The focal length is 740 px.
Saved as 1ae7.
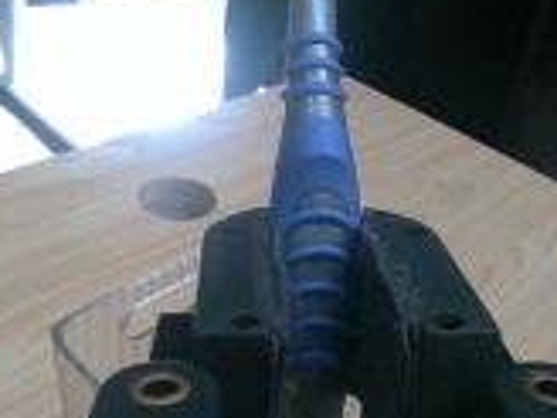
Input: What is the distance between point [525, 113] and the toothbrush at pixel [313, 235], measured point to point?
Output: about 141 cm
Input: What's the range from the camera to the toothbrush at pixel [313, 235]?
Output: about 10 cm
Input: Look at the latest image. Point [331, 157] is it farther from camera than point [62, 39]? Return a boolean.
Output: false
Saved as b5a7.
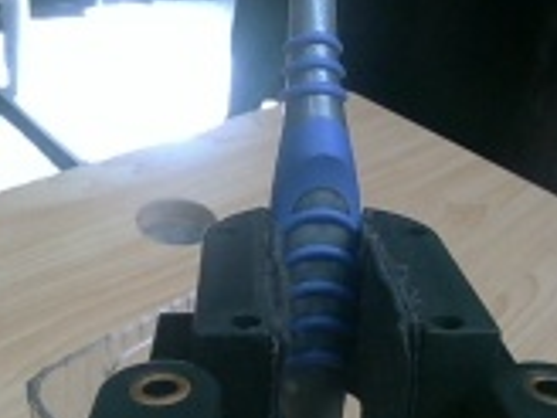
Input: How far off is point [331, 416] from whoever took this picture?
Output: about 10 cm
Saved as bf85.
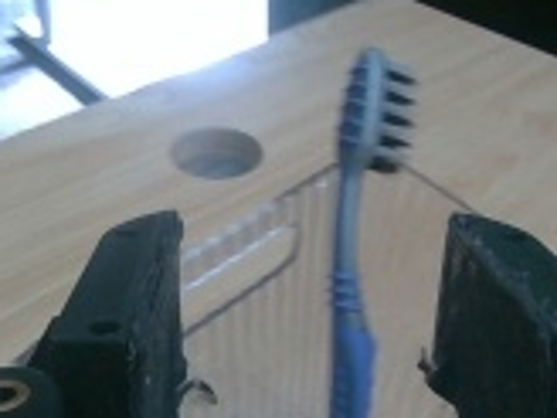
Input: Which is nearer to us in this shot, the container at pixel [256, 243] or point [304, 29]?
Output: the container at pixel [256, 243]
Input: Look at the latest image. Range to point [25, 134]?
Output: about 41 cm
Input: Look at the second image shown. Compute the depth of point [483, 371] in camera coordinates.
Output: about 8 cm
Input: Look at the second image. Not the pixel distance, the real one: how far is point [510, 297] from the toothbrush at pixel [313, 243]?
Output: about 36 cm
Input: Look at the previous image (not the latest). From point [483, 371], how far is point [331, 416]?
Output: about 3 cm
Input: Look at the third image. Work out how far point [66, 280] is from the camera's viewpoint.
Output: about 32 cm
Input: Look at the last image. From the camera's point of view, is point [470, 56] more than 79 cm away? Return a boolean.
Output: false
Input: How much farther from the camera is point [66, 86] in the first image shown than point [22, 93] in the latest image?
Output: 29 cm
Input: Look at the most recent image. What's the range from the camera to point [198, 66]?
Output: about 48 cm
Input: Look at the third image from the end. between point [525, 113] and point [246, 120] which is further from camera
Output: point [525, 113]
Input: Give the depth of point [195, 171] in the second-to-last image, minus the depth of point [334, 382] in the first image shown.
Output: 41 cm
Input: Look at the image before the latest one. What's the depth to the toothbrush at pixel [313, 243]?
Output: about 10 cm
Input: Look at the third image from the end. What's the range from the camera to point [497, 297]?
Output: about 44 cm
